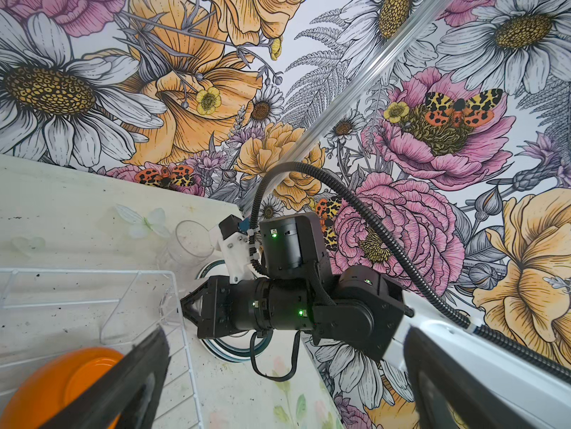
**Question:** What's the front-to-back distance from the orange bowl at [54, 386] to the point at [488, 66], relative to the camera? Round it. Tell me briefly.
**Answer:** About 32 centimetres.

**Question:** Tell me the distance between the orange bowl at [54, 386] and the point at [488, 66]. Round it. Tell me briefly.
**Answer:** Approximately 90 centimetres.

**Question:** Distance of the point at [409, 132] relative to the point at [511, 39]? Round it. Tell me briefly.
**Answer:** ~27 centimetres

